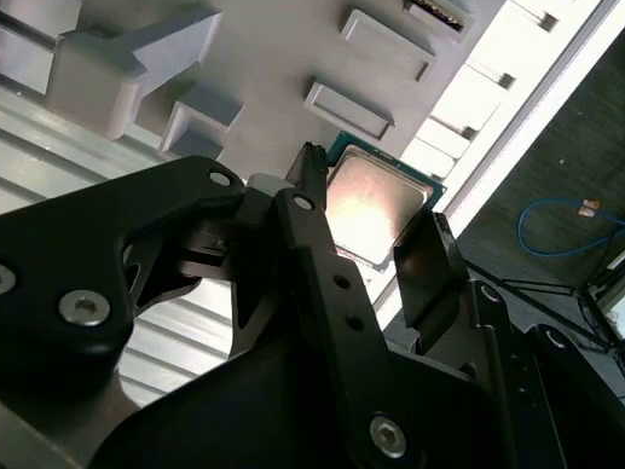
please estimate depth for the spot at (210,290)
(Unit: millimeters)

It's 402 mm away.

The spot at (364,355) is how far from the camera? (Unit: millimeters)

The camera is 75 mm from the spot at (364,355).

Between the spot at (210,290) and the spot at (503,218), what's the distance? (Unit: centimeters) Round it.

roughly 110 cm

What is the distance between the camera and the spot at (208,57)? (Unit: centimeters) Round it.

Estimated at 30 cm.

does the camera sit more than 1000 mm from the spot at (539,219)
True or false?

True

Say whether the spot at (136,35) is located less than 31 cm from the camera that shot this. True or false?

True

